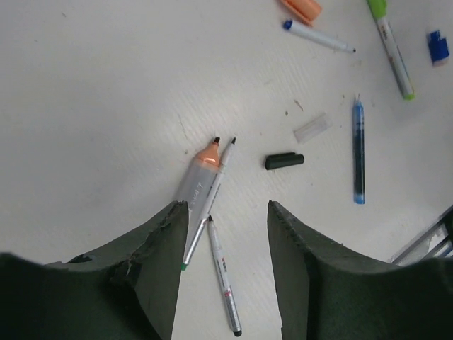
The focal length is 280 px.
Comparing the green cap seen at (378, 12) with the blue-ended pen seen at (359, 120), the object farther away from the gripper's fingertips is the green cap.
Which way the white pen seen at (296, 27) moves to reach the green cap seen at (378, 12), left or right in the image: right.
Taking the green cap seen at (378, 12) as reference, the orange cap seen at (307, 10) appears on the left side in the photo.
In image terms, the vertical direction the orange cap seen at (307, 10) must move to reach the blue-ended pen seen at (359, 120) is down.
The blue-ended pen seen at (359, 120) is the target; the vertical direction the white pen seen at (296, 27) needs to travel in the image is down.
